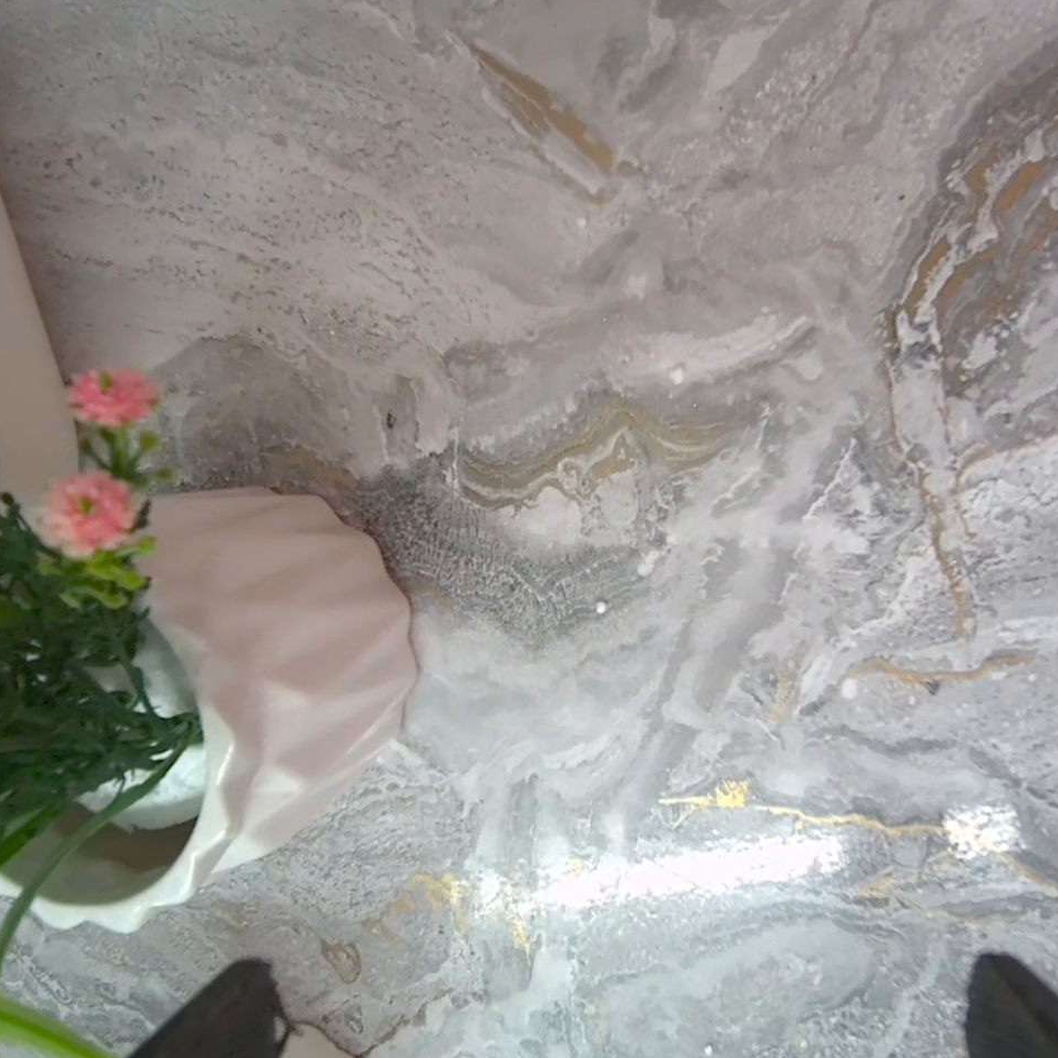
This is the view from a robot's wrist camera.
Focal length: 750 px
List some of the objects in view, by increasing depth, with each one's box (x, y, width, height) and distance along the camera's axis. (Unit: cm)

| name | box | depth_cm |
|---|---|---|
| pink artificial flower | [35, 471, 103, 86] | 9.1 |
| pink artificial flower | [68, 368, 91, 60] | 10.0 |

